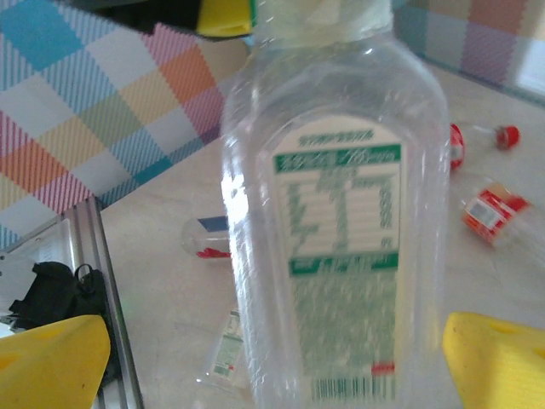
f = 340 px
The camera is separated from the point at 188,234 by 50.7 cm.
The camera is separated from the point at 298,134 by 7.6 cm.
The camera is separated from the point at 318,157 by 7.7 cm.
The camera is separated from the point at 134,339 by 47.7 cm.
